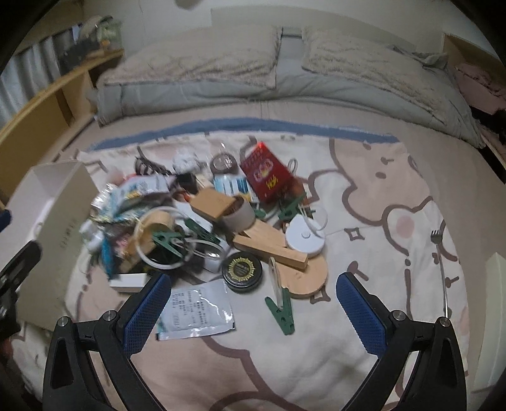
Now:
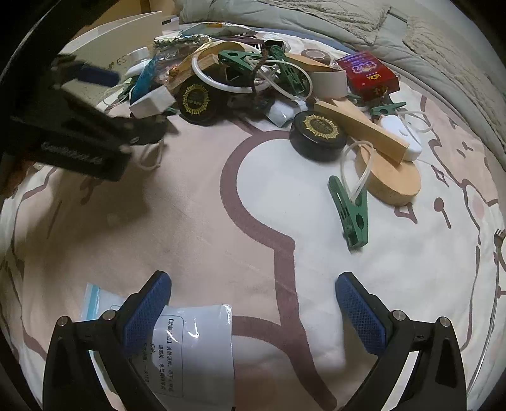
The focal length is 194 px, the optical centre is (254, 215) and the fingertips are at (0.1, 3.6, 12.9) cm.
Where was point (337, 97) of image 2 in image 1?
[247, 226]
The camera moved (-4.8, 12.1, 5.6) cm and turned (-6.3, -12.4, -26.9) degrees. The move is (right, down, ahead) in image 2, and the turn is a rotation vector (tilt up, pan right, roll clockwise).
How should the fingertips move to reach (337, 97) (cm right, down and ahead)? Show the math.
Same point in image 1: (247, 226)
Lens distortion: too large to triangulate
Depth by eye ≈ 16.3 cm
Right of the camera ≈ 8.7 cm
Down from the camera ≈ -12.4 cm
From the fingertips = (right, down, depth) − fingertips = (8.7, -12.4, 16.3) − (0.1, 3.6, 12.9) = (8.6, -16.0, 3.4) cm
Is that point where the fingertips would close? no
